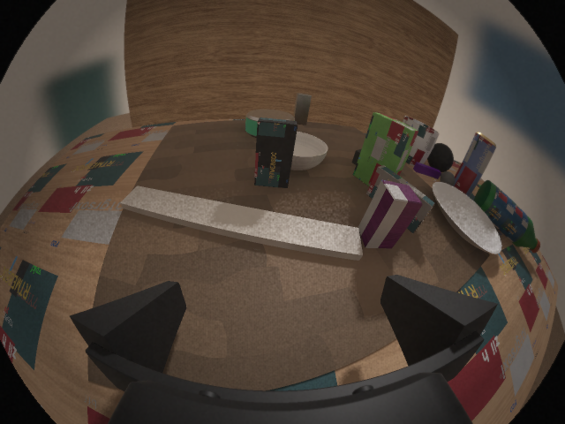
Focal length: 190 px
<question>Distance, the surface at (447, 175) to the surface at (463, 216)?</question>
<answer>About 96 millimeters</answer>
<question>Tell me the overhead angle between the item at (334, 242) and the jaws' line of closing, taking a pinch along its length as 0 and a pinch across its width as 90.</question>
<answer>About 10 degrees</answer>
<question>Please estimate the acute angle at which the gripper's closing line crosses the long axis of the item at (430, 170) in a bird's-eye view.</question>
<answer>About 6 degrees</answer>
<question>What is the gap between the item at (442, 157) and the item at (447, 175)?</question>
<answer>About 35 millimeters</answer>
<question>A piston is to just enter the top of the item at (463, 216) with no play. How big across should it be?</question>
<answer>About 147 millimeters</answer>
